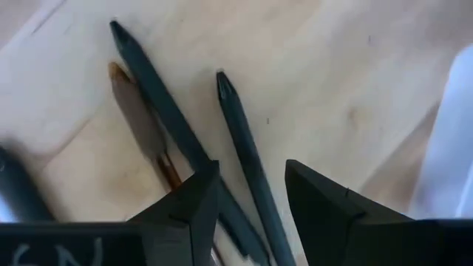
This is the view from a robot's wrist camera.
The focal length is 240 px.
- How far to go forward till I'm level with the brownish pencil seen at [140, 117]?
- roughly 12 millimetres
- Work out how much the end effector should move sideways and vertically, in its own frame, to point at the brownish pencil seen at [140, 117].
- left by 55 millimetres, up by 24 millimetres
